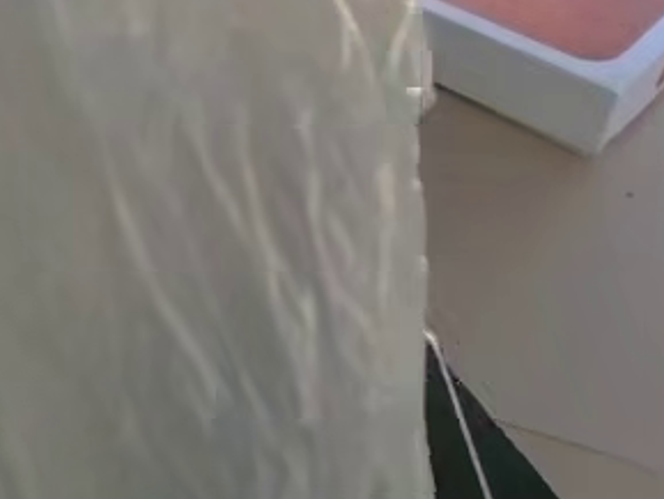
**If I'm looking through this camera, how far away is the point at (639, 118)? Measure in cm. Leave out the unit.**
34.6

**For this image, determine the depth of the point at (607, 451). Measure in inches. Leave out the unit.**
9.6

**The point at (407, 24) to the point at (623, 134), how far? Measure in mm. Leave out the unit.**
265

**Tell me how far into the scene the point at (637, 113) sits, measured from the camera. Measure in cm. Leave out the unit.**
34.3

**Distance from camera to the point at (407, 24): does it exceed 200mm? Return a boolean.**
false

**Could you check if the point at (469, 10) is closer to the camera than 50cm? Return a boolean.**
true

